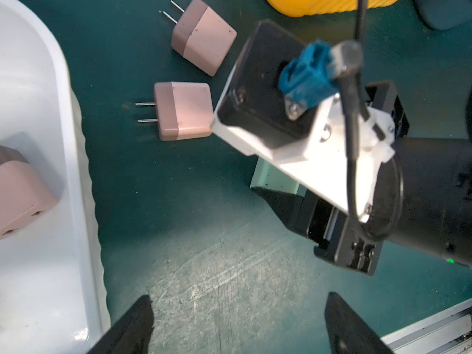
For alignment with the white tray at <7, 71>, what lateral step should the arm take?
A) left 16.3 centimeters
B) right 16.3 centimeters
A
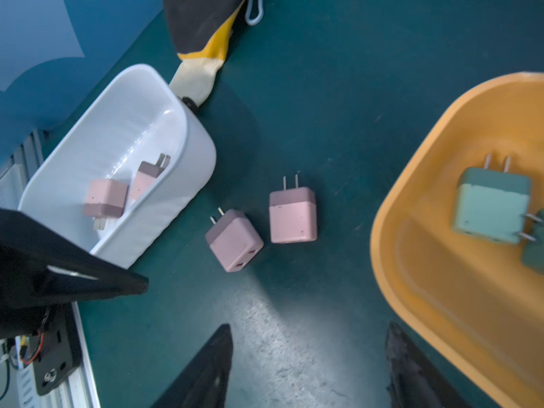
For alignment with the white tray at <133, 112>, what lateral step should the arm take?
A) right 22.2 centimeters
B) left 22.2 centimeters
B
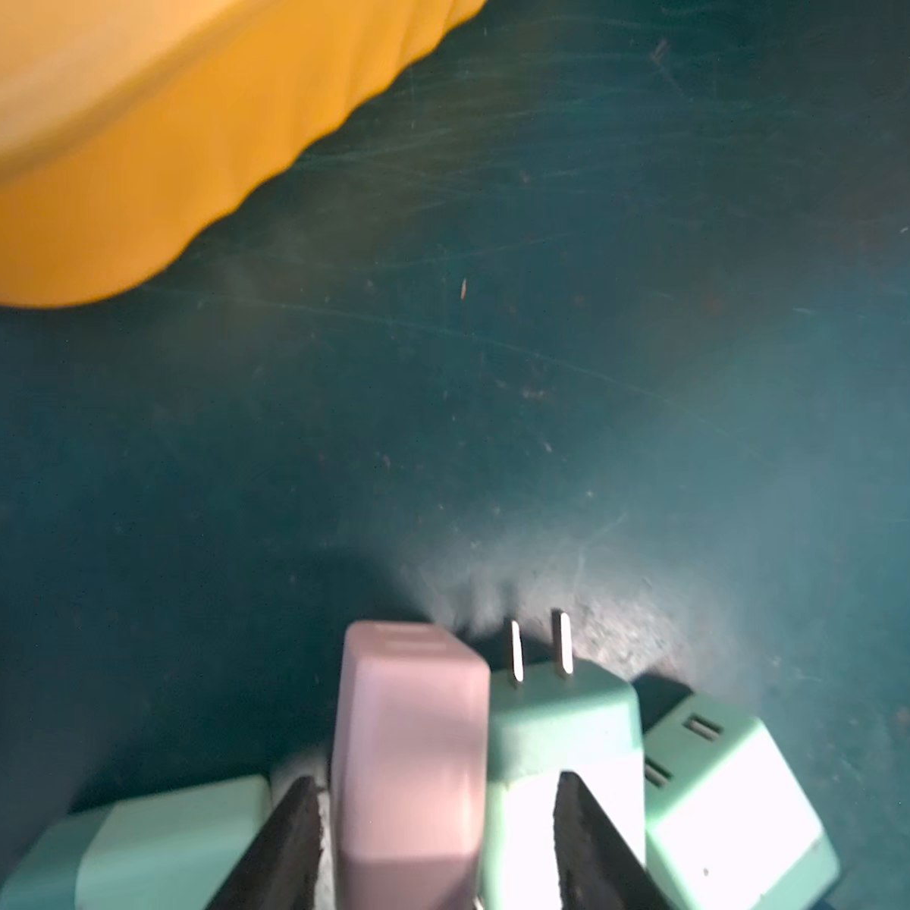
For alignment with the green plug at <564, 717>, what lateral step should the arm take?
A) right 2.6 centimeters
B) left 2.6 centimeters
A
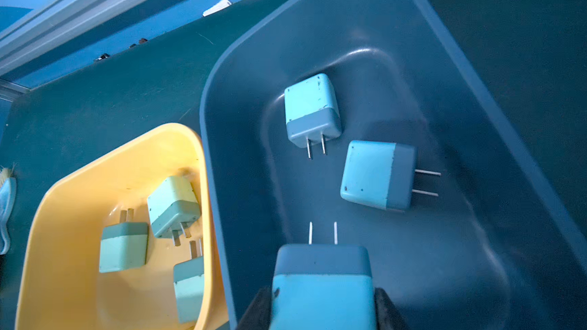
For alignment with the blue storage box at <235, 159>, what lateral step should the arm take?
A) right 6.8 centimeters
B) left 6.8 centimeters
B
